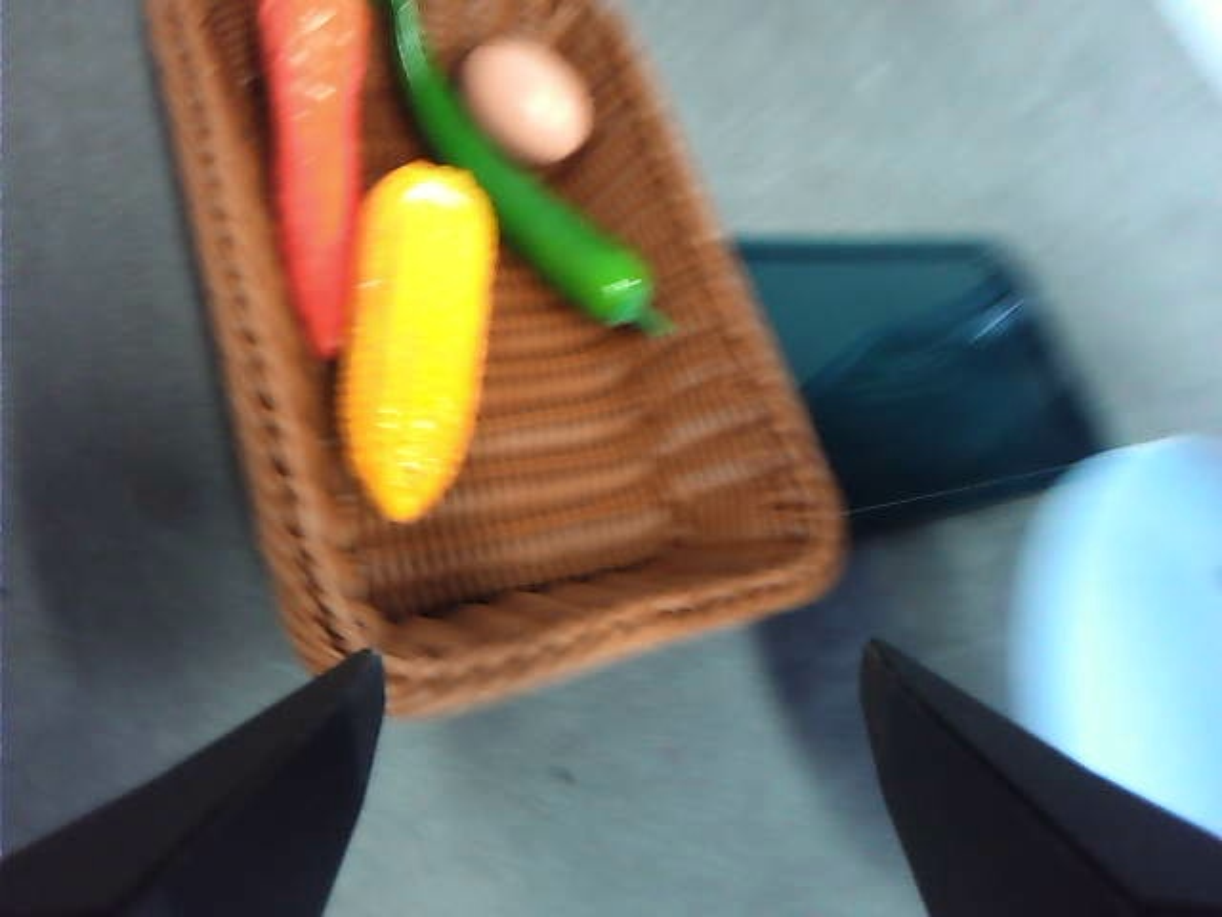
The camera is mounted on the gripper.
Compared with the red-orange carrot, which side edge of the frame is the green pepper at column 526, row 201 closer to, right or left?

right

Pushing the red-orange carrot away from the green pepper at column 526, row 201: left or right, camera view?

left

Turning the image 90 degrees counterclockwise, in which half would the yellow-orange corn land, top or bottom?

bottom

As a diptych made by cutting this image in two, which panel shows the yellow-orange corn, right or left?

left

